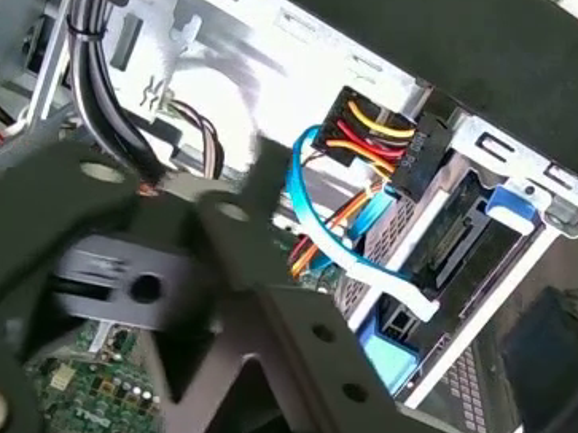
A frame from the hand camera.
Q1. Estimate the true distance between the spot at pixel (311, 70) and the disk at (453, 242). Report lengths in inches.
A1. Straight line: 6.6 inches.

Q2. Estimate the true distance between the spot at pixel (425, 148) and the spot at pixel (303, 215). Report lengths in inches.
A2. Straight line: 2.1 inches.

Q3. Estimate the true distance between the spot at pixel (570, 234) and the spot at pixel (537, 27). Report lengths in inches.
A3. Straight line: 3.0 inches.

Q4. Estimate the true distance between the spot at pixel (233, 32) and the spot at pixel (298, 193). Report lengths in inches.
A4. Straight line: 6.7 inches.

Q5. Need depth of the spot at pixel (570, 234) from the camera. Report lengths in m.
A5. Around 0.209 metres.

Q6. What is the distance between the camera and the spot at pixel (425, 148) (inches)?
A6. 7.1 inches or so.

